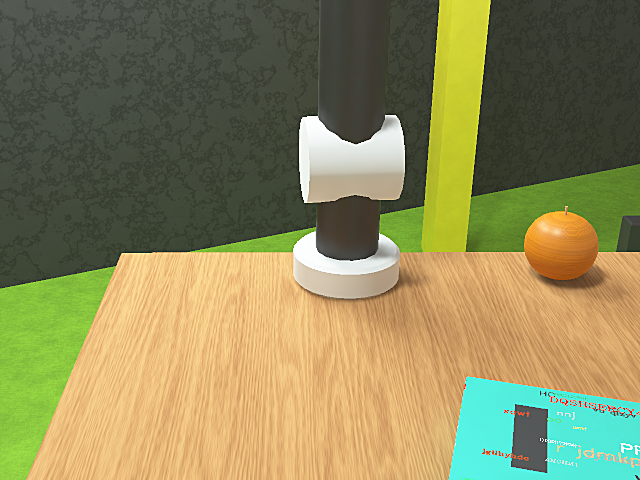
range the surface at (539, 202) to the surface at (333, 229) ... 2.986 meters
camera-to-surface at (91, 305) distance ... 2.729 meters
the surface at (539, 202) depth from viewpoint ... 3.652 meters
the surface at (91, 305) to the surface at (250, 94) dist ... 0.946 meters
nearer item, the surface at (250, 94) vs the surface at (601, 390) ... the surface at (601, 390)
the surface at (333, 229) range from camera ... 0.831 meters
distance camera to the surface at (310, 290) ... 0.845 meters
